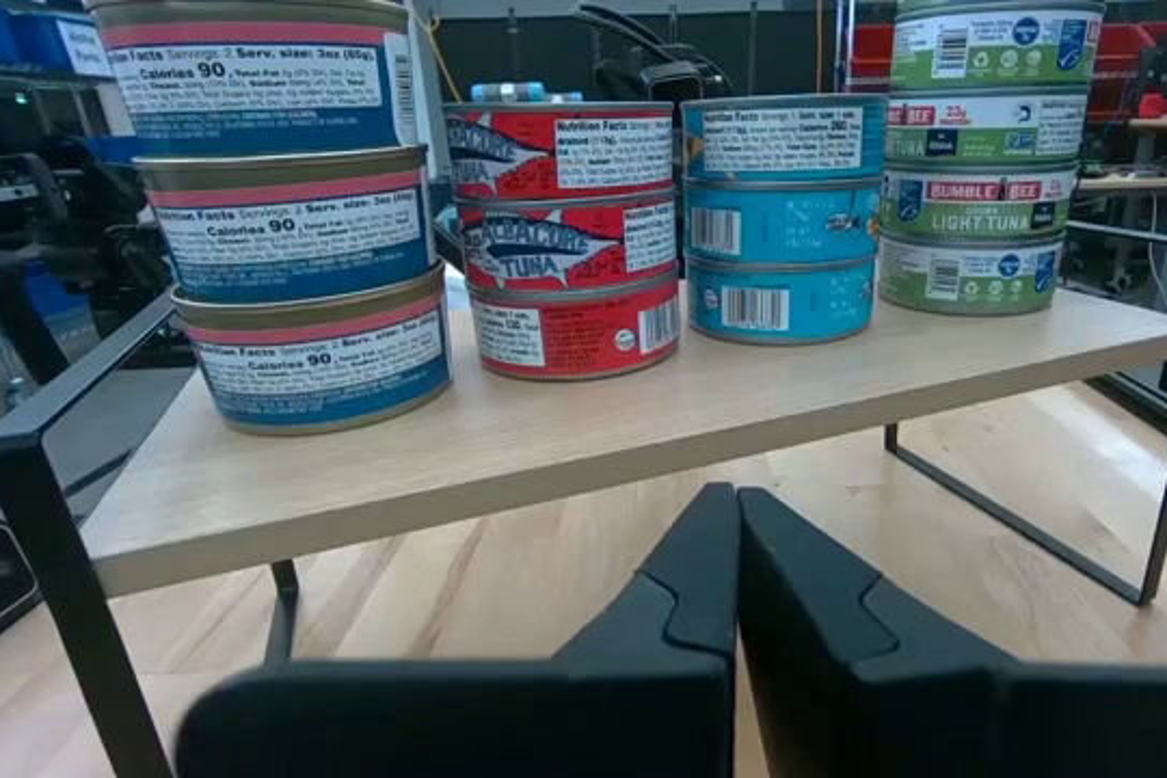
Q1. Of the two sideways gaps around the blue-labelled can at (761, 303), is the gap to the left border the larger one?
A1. yes

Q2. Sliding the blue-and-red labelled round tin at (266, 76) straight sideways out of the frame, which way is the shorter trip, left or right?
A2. left

